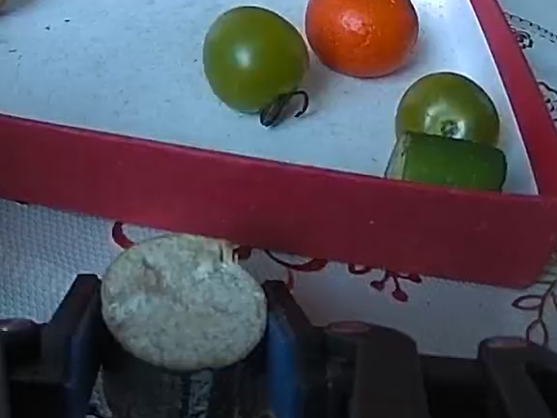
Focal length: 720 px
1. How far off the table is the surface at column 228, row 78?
roughly 0.019 meters
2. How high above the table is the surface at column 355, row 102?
roughly 0.000 meters
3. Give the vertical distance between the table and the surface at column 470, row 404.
roughly 0.065 meters
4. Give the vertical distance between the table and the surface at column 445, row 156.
roughly 0.031 meters
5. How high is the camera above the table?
roughly 0.139 meters
